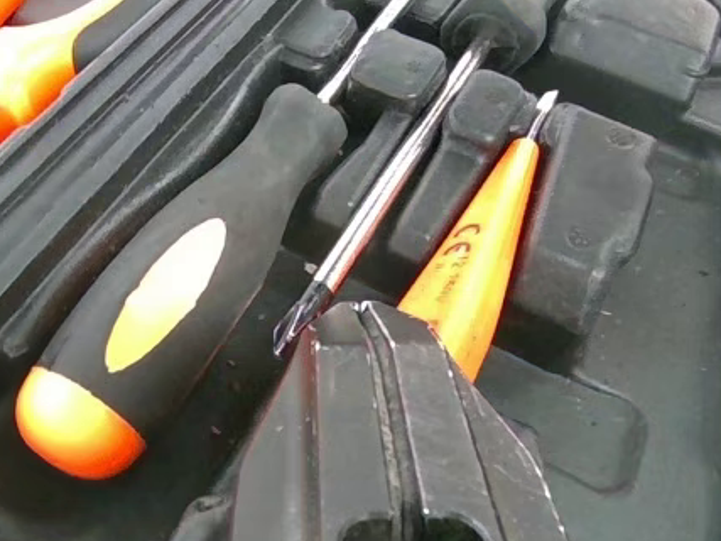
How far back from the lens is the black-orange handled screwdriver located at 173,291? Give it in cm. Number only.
10.2

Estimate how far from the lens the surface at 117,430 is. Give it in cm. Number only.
9.4

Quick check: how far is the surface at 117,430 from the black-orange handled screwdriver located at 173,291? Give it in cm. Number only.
2.2

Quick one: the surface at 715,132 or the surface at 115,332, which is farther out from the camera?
surface at 715,132

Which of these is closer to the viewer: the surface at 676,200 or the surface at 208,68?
surface at 208,68

